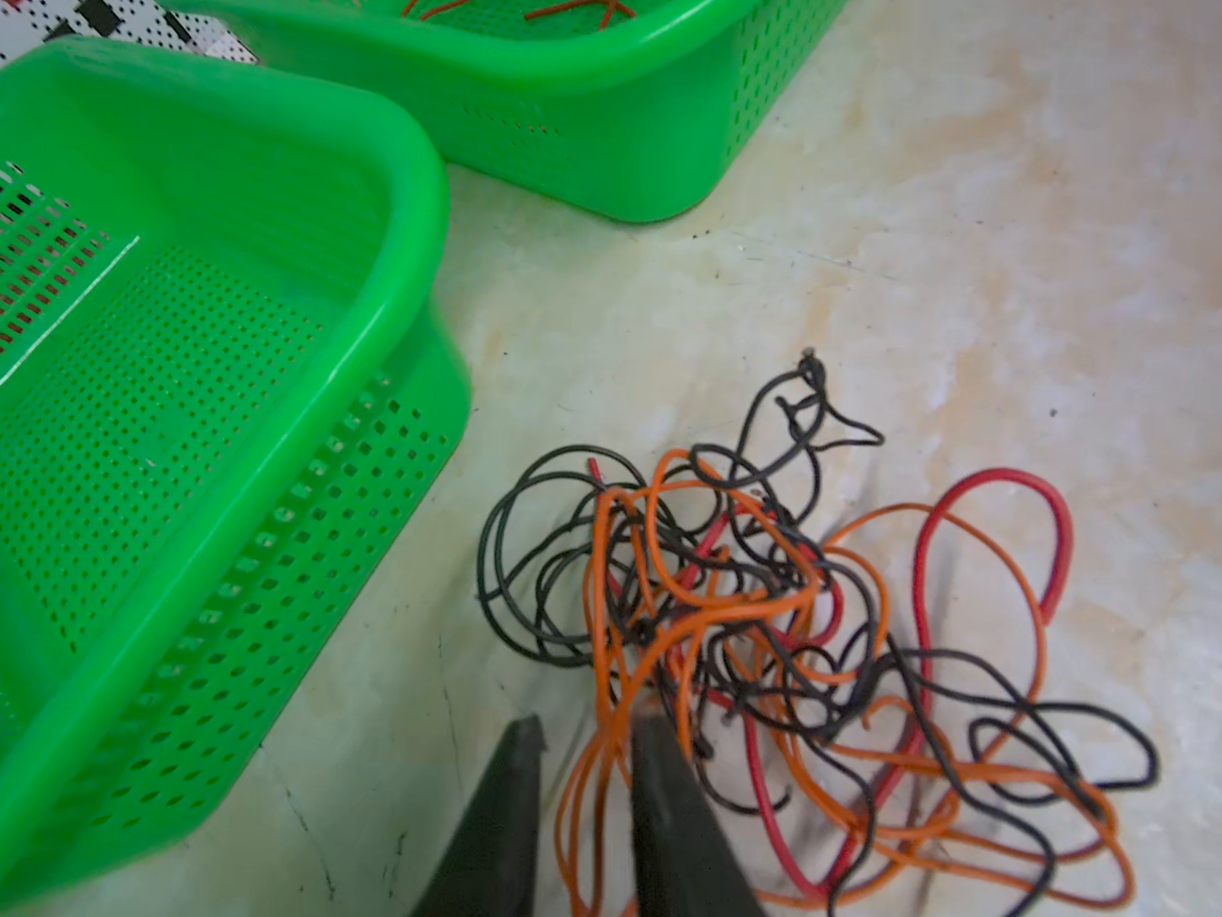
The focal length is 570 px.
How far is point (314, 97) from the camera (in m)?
0.190
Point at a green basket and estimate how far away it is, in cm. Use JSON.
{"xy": [119, 396], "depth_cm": 30.9}
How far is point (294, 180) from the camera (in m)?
0.229
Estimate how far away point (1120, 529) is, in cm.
15.5
